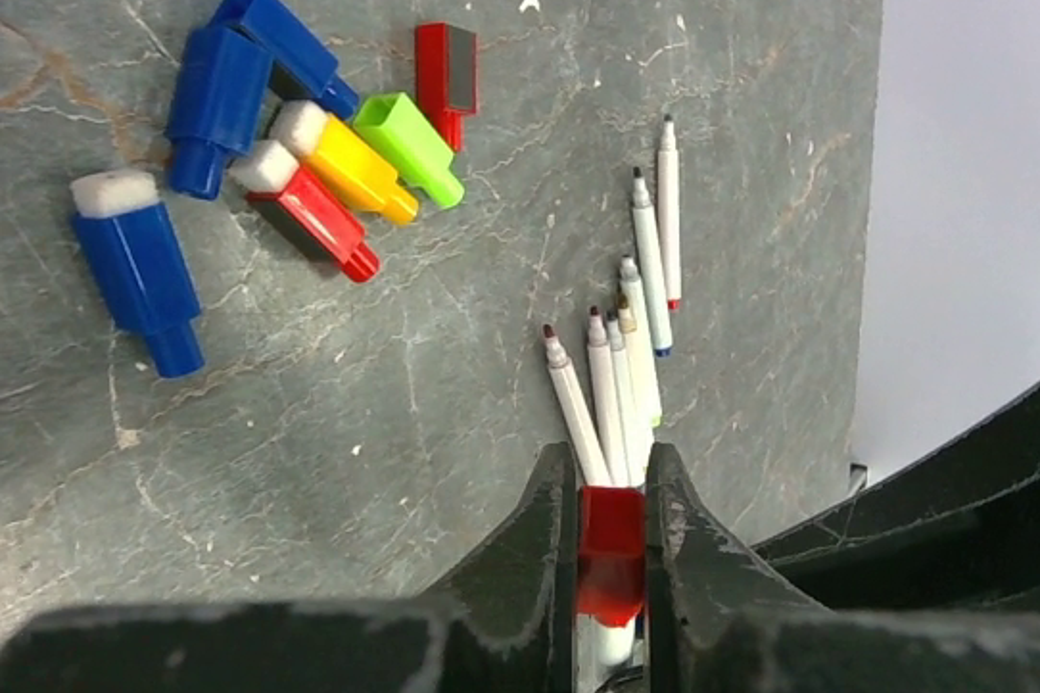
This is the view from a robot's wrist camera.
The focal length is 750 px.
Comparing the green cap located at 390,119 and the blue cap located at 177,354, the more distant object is the green cap.
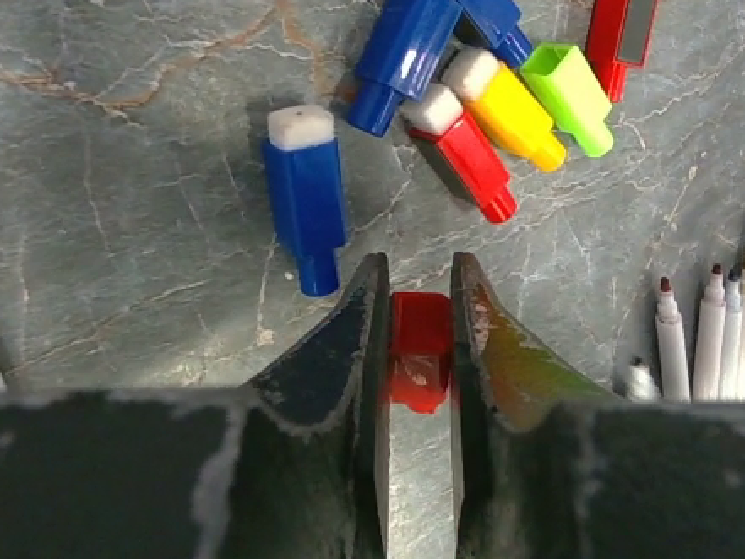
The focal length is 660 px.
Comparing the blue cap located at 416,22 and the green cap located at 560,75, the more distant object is the green cap.
